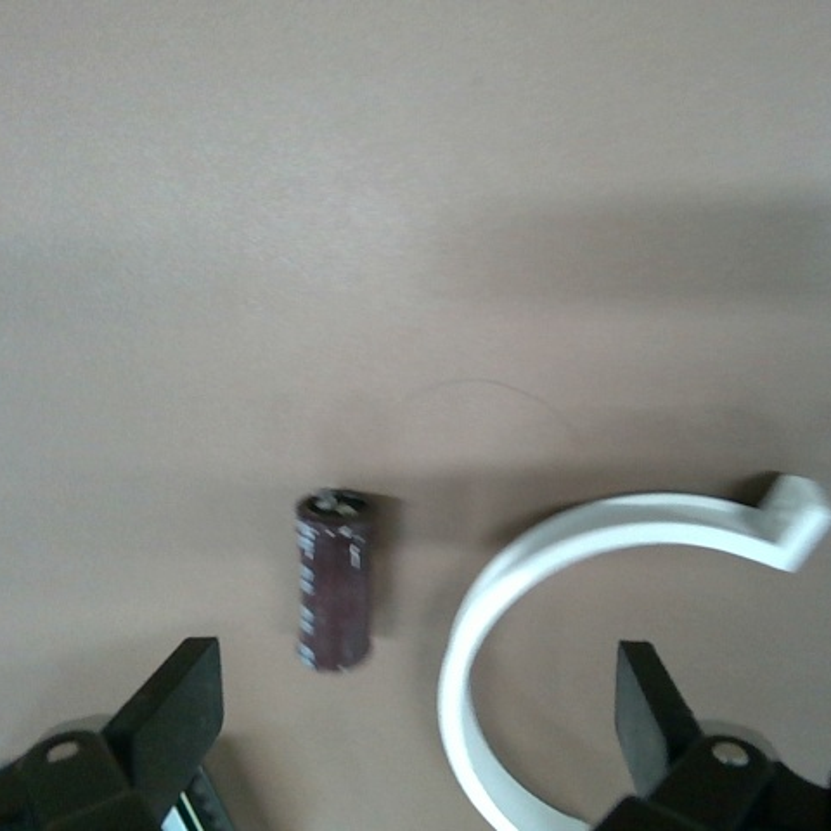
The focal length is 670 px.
<question>If a plate must go to the right of both the dark cylindrical electrolytic capacitor and the white curved strip in the image, which one must it go beside, the white curved strip or the dark cylindrical electrolytic capacitor?
A. the dark cylindrical electrolytic capacitor
B. the white curved strip</question>
<answer>B</answer>
<question>Were the white curved strip swapped with the dark cylindrical electrolytic capacitor, would the white curved strip move toward the left side of the frame?
A. yes
B. no</question>
<answer>A</answer>
